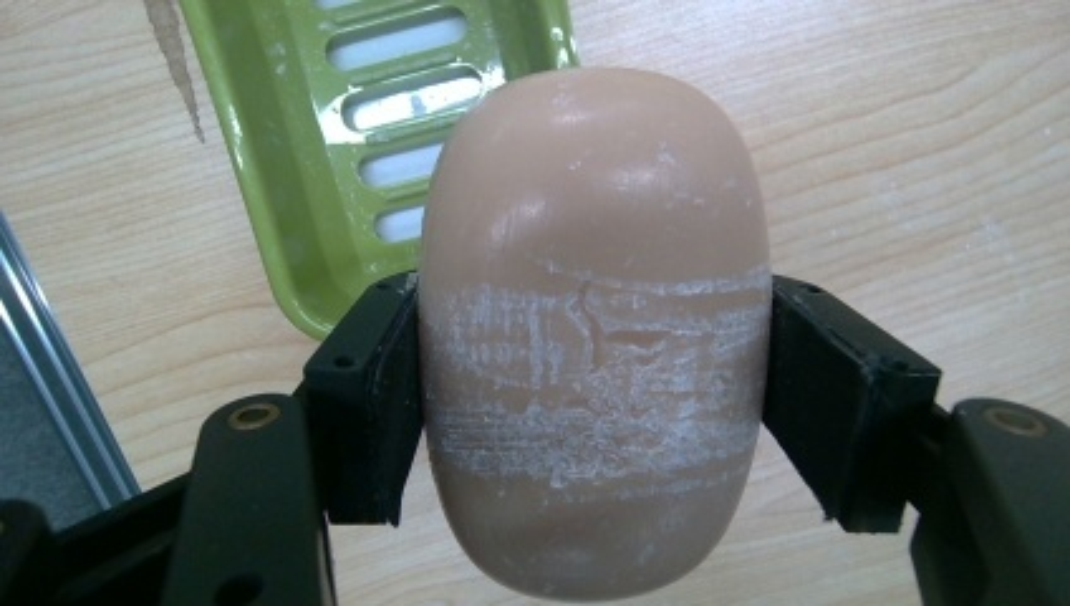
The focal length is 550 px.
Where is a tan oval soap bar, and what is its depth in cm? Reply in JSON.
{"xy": [596, 268], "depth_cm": 7.7}
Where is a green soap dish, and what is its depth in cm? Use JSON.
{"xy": [346, 82], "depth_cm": 16.5}
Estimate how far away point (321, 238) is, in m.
0.161
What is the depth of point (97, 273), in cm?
18.2
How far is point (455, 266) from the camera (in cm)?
8.1
